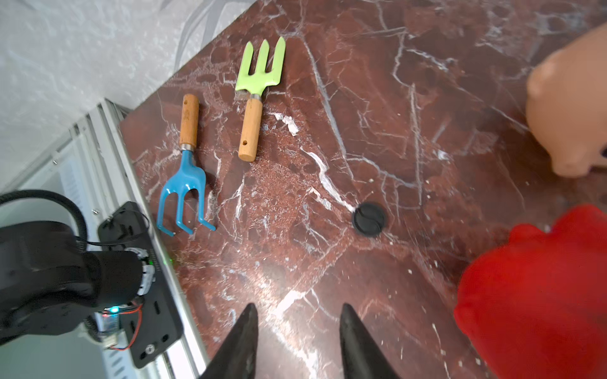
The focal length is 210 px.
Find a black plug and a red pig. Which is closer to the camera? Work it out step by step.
Black plug: pixel (368, 219), depth ~ 23.6 cm
Red pig: pixel (531, 289), depth ~ 12.8 cm
Compare the depths: 12.8 < 23.6
Closer to the camera: red pig
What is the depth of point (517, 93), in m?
0.231
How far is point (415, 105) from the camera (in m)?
0.256
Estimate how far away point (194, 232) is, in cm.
29.2
